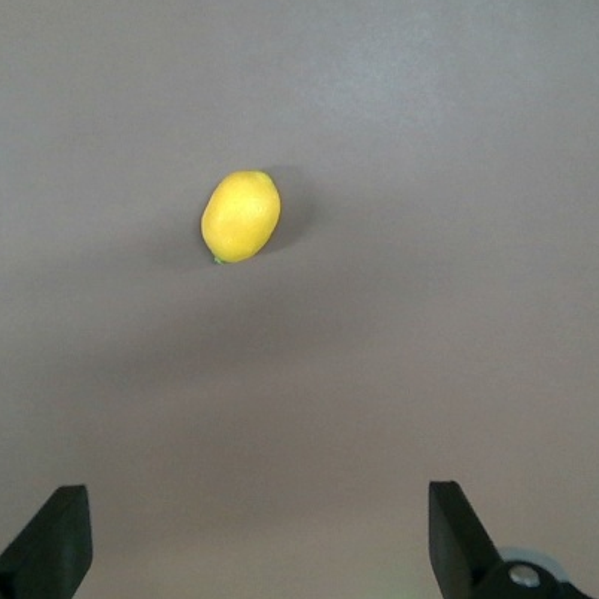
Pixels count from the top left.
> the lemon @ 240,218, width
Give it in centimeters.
Somewhere near 6.6 centimeters.
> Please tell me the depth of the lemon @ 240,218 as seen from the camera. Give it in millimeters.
The camera is 492 millimeters from the lemon @ 240,218.
